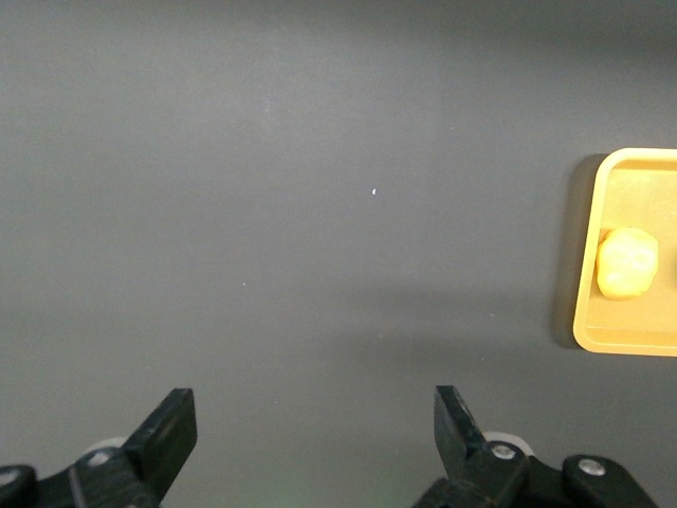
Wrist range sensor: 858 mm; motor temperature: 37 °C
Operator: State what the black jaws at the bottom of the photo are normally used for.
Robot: Gripping and picking up objects.
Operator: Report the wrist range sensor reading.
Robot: The wrist range sensor reads 858 mm.
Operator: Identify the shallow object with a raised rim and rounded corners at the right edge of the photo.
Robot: It is a tray.
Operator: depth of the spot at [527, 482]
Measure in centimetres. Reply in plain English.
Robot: The camera sees the spot at [527, 482] at a depth of 9.8 cm.
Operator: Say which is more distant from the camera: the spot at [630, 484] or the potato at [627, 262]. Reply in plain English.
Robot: Of the spot at [630, 484] and the potato at [627, 262], the more remote from the camera is the potato at [627, 262].
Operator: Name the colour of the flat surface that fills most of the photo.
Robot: The surface is grey.
